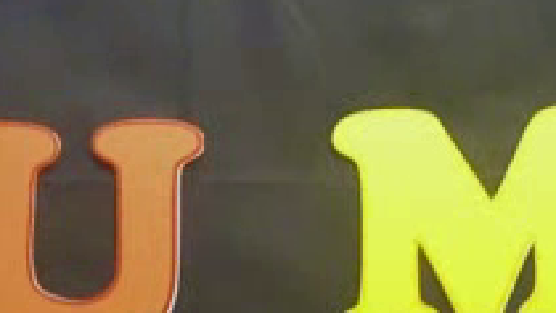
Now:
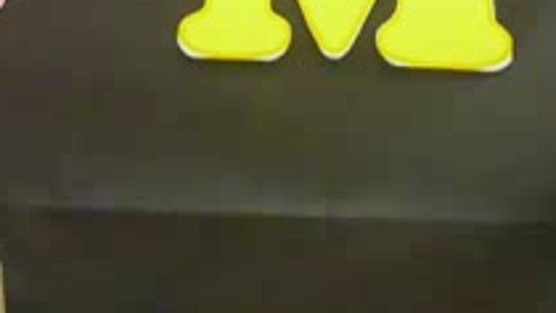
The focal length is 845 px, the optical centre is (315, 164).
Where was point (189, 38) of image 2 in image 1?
out of view
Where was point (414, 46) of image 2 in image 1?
out of view
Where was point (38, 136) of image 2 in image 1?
out of view
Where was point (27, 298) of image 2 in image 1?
out of view
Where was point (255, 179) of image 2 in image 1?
out of view
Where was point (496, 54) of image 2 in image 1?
out of view
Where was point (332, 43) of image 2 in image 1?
out of view
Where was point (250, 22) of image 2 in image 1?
out of view
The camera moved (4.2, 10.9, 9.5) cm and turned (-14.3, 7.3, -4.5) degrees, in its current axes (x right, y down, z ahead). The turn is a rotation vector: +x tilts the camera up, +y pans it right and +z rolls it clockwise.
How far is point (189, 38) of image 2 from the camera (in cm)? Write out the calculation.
Same point in image 1: out of view, so can't triangulate
Depth by eye ≈ 82.7 cm
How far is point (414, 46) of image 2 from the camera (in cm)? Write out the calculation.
Same point in image 1: out of view, so can't triangulate
Depth by eye ≈ 86.0 cm
